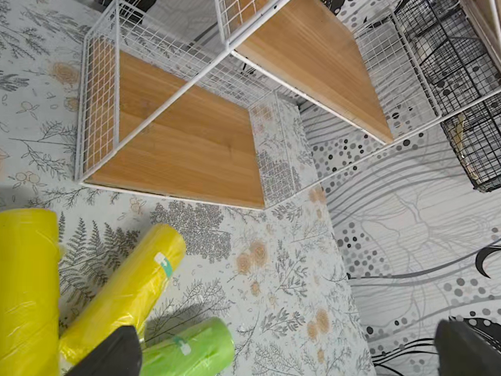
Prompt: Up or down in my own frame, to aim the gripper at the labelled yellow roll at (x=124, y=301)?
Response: down

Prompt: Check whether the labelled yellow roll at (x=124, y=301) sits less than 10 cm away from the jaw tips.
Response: no

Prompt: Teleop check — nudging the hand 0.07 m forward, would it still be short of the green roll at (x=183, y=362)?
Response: yes

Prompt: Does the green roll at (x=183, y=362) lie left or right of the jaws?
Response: left

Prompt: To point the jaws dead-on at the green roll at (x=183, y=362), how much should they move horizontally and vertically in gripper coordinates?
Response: left 9.9 cm / down 23.0 cm

